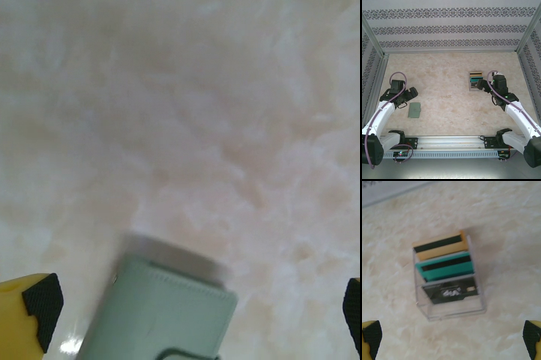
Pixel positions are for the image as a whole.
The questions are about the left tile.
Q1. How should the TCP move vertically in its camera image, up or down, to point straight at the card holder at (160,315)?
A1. down

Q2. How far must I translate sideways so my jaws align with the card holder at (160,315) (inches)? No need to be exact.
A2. left by 1

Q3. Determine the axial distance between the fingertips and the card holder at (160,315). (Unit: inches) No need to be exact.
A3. 2

